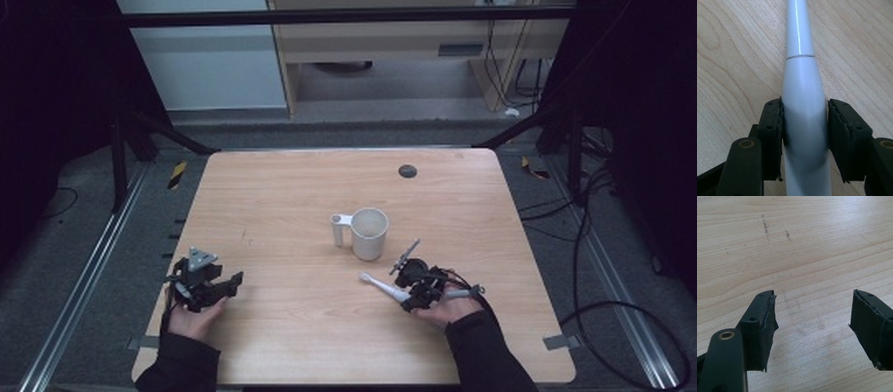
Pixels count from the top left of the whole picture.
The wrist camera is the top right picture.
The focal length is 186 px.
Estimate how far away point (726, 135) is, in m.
0.113
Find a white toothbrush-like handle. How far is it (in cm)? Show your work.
Pixel: (803, 114)
Opposite edges: (783, 103), (824, 101)
Apparent size = √((824 - 783)² + (103 - 101)²) = 41 px
Actual size ≈ 2.0 cm
Depth = focal length · actual size / apparent size = 186 · 2.0 / 41 = 9.1 cm
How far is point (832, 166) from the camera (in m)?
0.111
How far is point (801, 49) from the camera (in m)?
0.087
